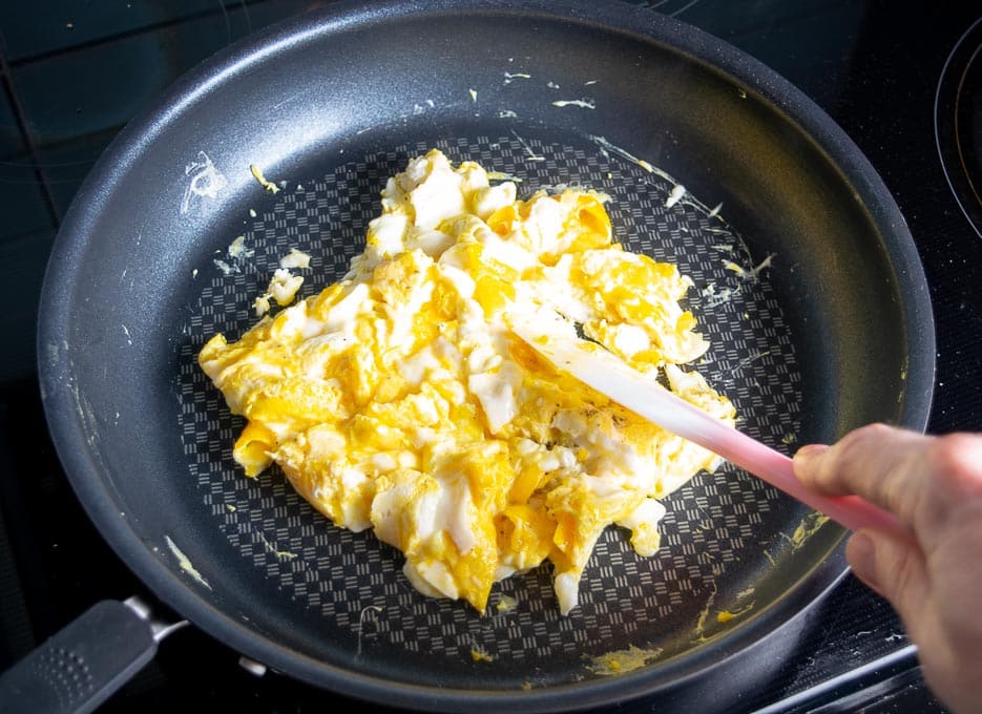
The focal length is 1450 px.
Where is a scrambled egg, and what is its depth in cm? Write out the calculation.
Position in the image: (468, 385)
Edge pixels: (204, 369), (729, 402)
Size in the image = sqrt((729 - 204)^2 + (402 - 369)^2) = 526 px
True size: about 16.1 cm
Distance from the camera = focal length * true size / size in the image = 1450 * 16.1 / 526 = 44.4 cm
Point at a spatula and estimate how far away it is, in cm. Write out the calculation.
Position in the image: (694, 424)
Edge pixels: (515, 323), (902, 528)
Size in the image = sqrt((902 - 515)^2 + (528 - 323)^2) = 438 px
True size: about 12.5 cm
Distance from the camera = focal length * true size / size in the image = 1450 * 12.5 / 438 = 41.4 cm
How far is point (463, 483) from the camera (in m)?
0.423
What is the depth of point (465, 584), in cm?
41.6
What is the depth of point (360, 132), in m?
0.526
